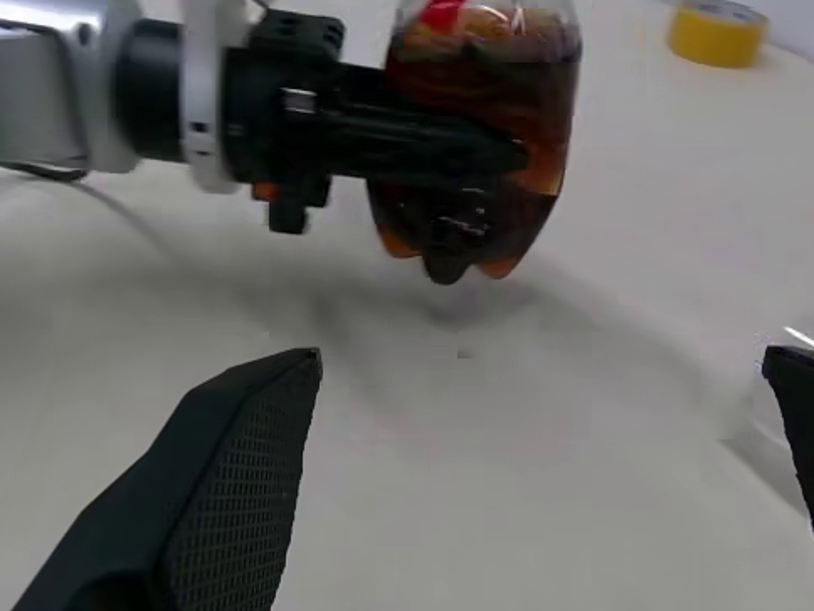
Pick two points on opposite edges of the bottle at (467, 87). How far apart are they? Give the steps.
Actual size ≈ 6.8 cm
Edge pixels: (389, 77), (575, 102)
Size in pixels = √((575 − 389)² + (102 − 77)²) = 188 px
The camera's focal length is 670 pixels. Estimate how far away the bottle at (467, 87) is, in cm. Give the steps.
Depth = focal length × actual size ÷ size in pixels = 670 × 6.8 ÷ 188 = 24.2 cm
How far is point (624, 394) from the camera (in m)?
0.28
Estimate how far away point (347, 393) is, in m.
0.27
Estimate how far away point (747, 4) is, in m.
0.73
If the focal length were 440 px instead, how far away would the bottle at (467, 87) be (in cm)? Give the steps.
Depth = focal length × actual size ÷ size in pixels = 440 × 6.8 ÷ 188 = 15.9 cm
